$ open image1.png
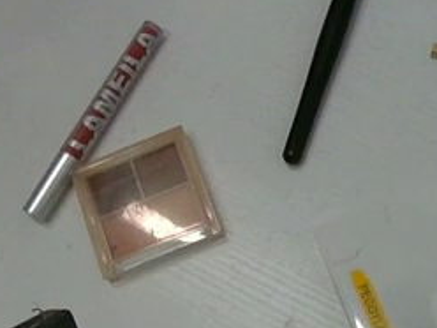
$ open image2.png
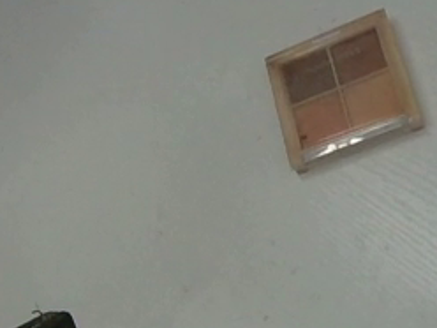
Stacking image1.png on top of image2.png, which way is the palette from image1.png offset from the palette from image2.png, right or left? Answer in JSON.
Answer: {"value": "left"}
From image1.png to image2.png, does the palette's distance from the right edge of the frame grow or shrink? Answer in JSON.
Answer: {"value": "shrink"}
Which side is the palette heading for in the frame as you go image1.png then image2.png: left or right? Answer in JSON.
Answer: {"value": "right"}
